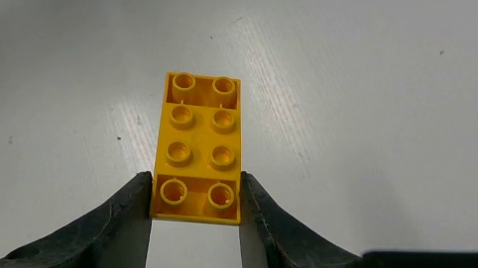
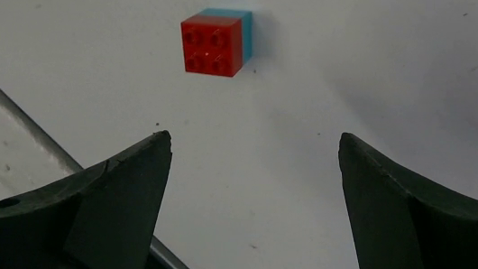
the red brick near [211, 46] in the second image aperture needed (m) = 0.035
